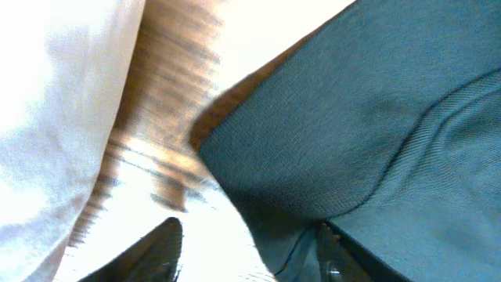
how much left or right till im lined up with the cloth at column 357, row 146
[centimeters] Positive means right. 4.8
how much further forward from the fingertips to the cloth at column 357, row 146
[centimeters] 3.0
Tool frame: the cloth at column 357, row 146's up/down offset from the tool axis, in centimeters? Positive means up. 2.1
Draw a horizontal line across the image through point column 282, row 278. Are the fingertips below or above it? above
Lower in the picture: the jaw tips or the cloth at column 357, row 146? the jaw tips
